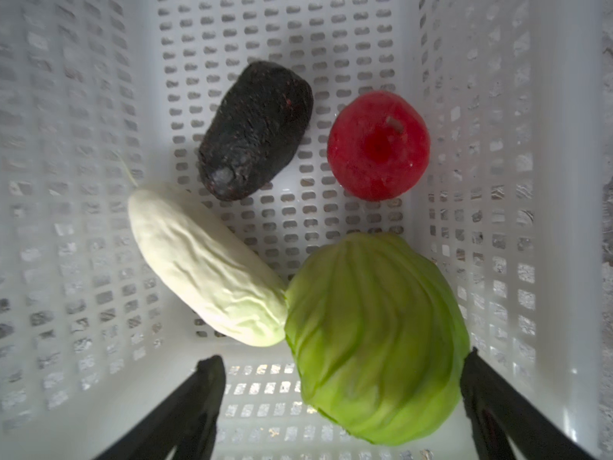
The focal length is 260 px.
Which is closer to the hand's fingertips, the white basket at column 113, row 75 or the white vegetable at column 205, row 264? The white vegetable
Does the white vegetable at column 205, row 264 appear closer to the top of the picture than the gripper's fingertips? Yes
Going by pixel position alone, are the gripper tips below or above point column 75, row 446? Above
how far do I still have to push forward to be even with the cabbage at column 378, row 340 ~0.7 centimeters
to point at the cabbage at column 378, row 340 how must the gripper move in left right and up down 1.4 centimeters to the right, 0.6 centimeters up
